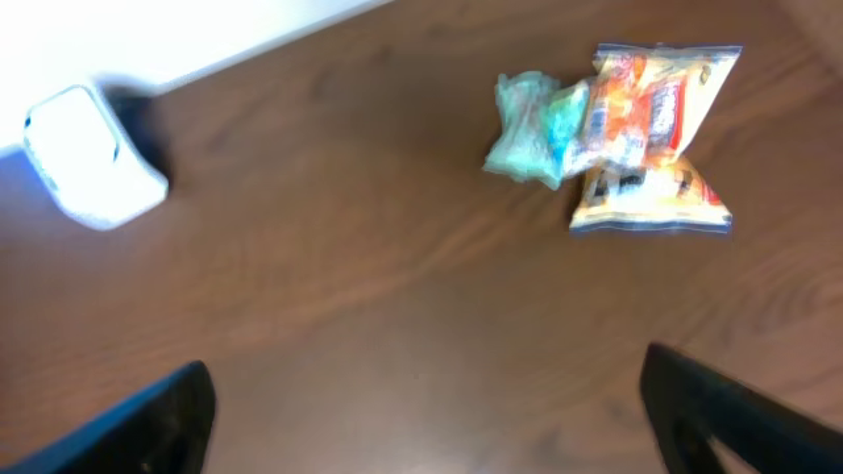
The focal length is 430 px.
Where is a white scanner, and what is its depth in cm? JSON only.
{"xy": [90, 157], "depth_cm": 44.3}
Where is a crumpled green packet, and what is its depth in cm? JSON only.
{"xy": [532, 125], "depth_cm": 44.6}
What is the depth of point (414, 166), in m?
0.485
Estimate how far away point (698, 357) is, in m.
0.405
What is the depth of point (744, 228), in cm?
43.1
